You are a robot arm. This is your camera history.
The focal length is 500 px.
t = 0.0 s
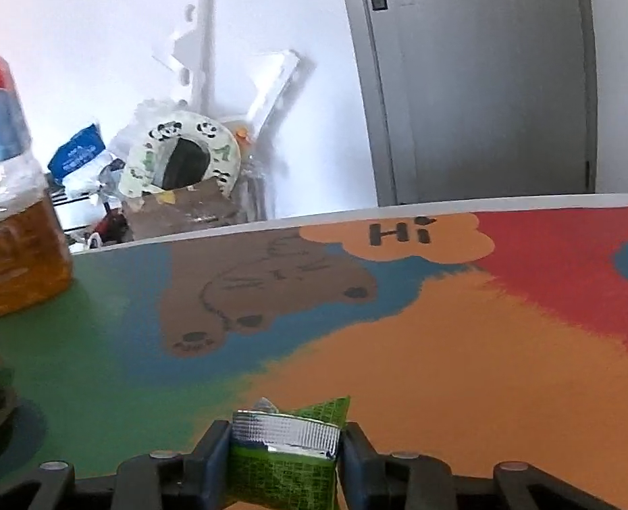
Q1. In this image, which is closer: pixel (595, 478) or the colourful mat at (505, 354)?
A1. Pixel (595, 478).

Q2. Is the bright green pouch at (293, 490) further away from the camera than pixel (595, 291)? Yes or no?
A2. No.

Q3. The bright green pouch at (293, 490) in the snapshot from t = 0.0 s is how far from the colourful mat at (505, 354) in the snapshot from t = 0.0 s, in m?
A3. 0.18 metres.

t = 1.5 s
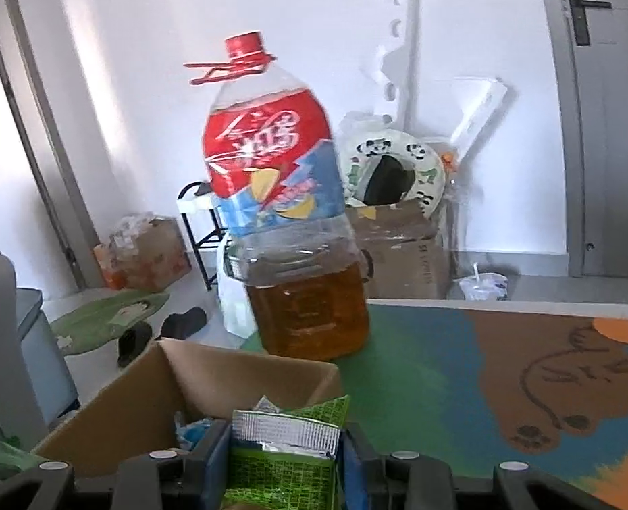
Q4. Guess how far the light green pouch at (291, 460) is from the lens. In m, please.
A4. 0.12 metres.

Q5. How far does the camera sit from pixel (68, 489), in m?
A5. 0.08 metres.

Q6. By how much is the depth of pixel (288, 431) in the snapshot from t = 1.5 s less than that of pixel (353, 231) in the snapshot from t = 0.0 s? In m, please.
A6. 0.30 metres.

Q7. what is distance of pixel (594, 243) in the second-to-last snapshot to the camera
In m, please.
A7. 0.35 metres.

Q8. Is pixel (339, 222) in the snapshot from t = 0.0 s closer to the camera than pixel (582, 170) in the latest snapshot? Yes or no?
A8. Yes.

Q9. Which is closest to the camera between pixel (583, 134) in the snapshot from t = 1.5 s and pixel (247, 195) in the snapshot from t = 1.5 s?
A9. Pixel (247, 195) in the snapshot from t = 1.5 s.

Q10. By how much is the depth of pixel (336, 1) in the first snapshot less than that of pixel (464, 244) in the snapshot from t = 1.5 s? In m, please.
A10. 0.38 metres.

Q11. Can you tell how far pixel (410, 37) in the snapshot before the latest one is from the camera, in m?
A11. 1.63 metres.

